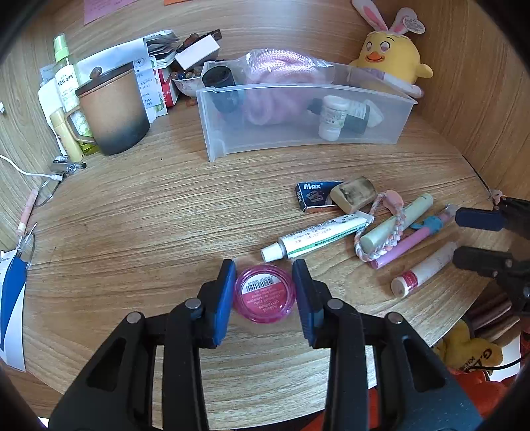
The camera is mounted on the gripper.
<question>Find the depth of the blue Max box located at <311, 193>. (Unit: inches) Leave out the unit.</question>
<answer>6.4</answer>
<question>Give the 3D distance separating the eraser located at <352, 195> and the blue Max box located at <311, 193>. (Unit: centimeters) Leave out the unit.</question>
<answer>3.3</answer>
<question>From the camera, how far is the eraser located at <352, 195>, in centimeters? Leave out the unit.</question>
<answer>14.7</answer>
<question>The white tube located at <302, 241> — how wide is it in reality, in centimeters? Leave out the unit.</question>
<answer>1.4</answer>
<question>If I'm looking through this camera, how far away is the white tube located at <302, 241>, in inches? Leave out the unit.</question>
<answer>5.0</answer>
